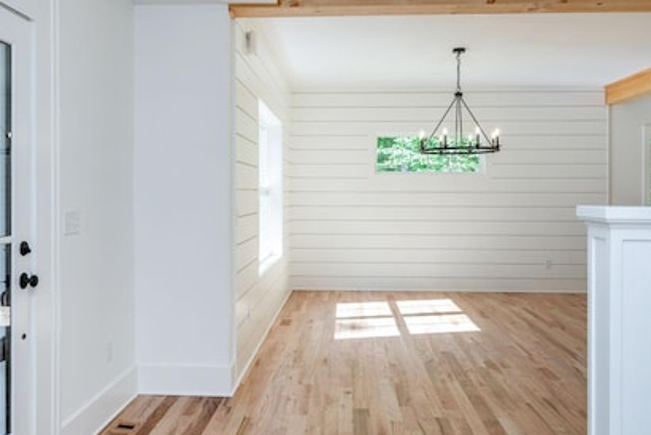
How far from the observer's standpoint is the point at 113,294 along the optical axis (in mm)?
3221

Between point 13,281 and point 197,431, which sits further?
point 197,431

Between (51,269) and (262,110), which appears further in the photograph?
(262,110)

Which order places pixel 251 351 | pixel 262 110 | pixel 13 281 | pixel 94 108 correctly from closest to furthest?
pixel 13 281 < pixel 94 108 < pixel 251 351 < pixel 262 110

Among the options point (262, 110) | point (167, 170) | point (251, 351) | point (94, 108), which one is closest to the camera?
point (94, 108)

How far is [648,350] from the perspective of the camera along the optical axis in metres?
1.22

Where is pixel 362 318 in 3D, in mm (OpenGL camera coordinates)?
(357, -976, -5796)

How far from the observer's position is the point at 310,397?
11.5 ft

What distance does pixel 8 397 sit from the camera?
88.4 inches

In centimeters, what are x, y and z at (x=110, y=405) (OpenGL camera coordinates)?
(-115, -100, -315)

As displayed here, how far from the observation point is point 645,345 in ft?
4.00

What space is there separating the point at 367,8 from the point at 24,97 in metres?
2.07

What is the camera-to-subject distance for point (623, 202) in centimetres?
747

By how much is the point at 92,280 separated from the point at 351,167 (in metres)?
4.75

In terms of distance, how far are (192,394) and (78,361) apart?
926 mm

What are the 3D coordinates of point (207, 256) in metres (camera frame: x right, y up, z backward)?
(-0.71, -0.23, -3.54)

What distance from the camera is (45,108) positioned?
244 centimetres

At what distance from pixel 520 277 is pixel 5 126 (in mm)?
6398

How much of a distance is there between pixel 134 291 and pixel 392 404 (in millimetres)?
1662

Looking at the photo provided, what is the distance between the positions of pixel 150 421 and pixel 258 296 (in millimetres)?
1660

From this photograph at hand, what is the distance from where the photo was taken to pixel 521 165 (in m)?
7.31

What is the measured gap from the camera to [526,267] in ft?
24.2

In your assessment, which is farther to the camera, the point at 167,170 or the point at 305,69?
the point at 305,69
